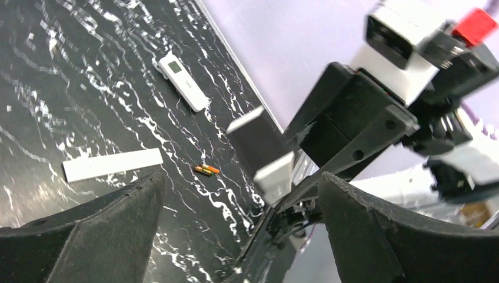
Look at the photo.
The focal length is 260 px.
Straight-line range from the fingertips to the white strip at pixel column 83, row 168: 31 centimetres.
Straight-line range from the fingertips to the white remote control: 45 centimetres.
